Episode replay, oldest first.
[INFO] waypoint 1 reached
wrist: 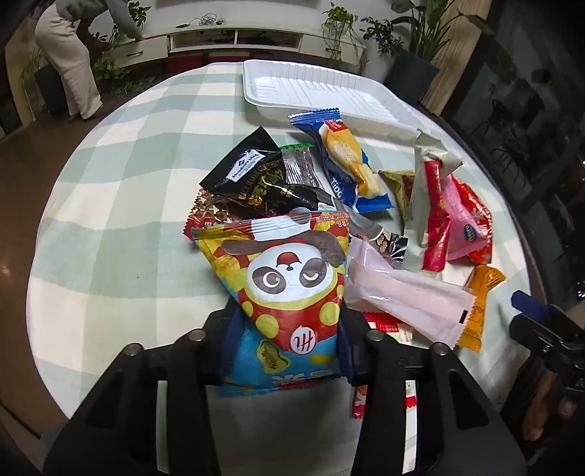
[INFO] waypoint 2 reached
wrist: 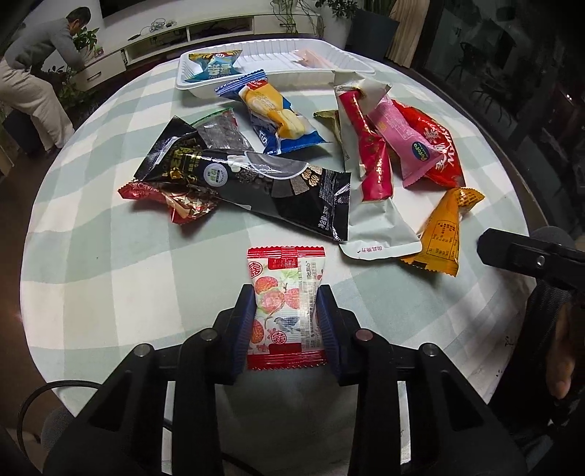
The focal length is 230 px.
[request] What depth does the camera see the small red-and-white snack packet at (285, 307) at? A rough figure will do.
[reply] It's about 11 centimetres away.
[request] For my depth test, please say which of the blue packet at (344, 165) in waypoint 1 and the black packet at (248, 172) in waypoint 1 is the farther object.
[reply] The blue packet is more distant.
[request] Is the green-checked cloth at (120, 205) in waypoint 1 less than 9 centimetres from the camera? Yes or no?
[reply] No.
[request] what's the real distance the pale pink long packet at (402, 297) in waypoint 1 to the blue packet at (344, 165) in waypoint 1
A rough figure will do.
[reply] 13 centimetres
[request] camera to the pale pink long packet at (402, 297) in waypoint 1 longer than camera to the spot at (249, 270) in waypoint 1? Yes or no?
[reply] Yes.
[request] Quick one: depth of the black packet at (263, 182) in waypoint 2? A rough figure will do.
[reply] 15 centimetres.
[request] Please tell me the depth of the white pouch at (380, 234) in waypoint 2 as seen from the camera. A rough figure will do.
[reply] It's about 15 centimetres away.
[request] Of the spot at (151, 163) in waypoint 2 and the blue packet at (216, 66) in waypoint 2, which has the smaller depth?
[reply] The spot at (151, 163) in waypoint 2 is closer to the camera.
